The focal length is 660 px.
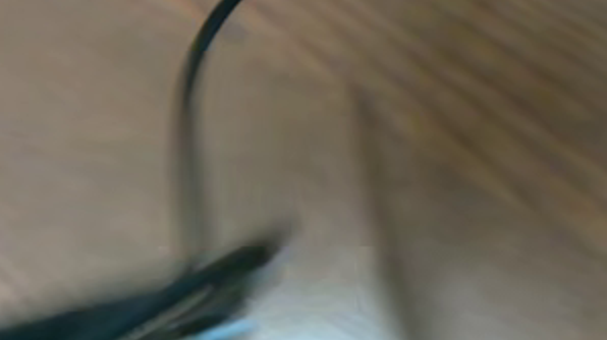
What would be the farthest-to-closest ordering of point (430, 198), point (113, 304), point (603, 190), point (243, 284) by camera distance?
point (113, 304)
point (243, 284)
point (430, 198)
point (603, 190)

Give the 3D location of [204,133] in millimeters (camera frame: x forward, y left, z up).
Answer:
(345, 47, 18)

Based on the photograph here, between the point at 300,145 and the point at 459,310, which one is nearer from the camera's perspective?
the point at 459,310

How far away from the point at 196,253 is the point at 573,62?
7.91 inches

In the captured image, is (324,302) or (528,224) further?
(324,302)

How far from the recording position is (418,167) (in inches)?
12.01

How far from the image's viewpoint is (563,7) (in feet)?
0.975

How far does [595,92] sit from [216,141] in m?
0.183

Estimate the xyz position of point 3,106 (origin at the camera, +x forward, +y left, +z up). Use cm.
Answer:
(38.8, 15.8, 3.3)

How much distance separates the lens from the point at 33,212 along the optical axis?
1.210ft

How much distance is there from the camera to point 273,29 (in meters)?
0.343

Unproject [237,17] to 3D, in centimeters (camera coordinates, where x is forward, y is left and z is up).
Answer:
(35.2, 3.1, 7.7)

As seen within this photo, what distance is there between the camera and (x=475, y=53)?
1.006ft

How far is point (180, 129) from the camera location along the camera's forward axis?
35.0cm

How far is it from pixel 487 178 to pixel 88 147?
0.676 feet

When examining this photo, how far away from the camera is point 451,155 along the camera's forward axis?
301 mm

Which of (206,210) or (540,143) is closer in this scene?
(540,143)

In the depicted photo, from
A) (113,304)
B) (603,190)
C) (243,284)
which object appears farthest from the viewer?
(113,304)

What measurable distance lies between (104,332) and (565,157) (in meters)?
0.238

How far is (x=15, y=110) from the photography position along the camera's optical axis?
38.5 cm

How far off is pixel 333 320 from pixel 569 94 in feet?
0.492

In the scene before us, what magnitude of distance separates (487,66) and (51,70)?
231 millimetres

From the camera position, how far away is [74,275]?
0.354m
